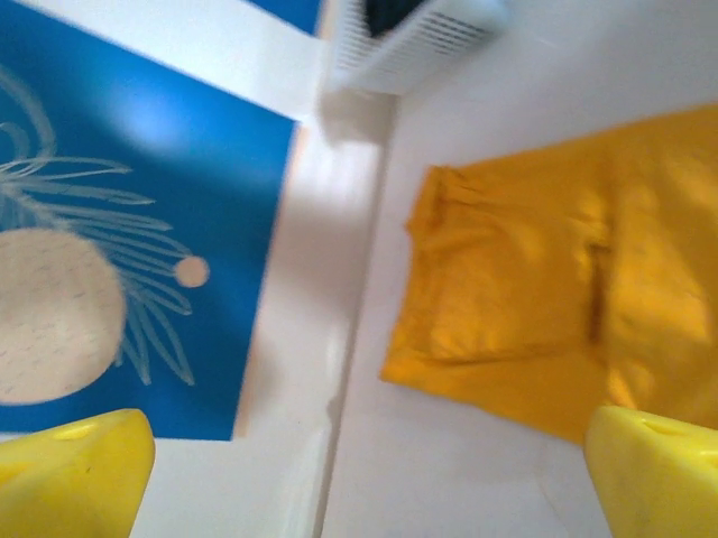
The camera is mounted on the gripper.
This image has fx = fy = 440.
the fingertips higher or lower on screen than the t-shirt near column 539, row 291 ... Lower.
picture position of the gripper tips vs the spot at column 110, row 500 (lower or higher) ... Higher.
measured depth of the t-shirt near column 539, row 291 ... 34.9 cm.
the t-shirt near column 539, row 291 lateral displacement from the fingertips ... 13.9 cm right.
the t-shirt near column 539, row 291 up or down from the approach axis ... Down.
